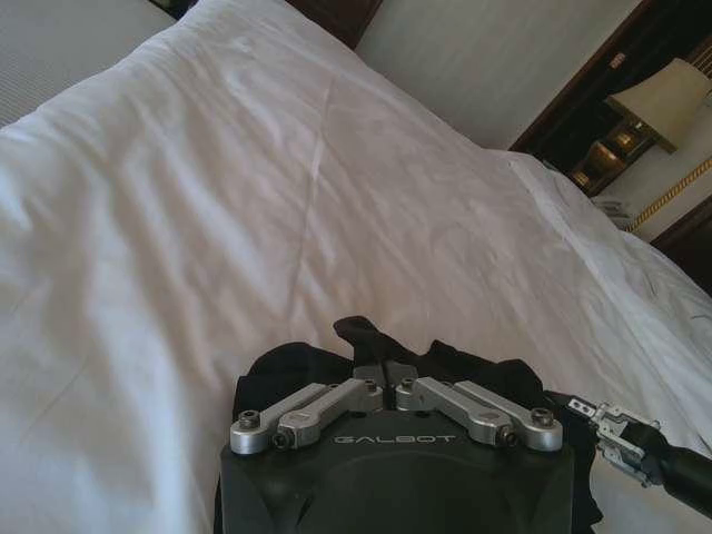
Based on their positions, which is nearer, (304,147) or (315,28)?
(304,147)

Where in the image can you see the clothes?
[466,362]

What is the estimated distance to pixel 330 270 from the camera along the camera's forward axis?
486 mm

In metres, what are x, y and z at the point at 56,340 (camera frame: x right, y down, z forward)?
(-0.184, 0.042, 0.265)

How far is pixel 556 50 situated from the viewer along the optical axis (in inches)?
124.28

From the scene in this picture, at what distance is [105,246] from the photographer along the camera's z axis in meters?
0.34

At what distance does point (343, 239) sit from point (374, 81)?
842mm

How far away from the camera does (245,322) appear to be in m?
0.37

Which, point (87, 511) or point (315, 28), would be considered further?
point (315, 28)

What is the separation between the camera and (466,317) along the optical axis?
0.60m

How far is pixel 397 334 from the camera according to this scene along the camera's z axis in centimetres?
48.7

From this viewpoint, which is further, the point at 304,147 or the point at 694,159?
the point at 694,159

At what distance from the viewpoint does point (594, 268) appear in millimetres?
1135

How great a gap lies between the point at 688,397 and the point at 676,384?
32 mm

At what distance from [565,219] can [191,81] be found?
1.11m

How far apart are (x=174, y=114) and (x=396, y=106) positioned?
0.77 meters

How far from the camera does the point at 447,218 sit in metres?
0.82

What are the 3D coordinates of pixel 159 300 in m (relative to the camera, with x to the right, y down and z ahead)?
(-0.152, 0.022, 0.335)
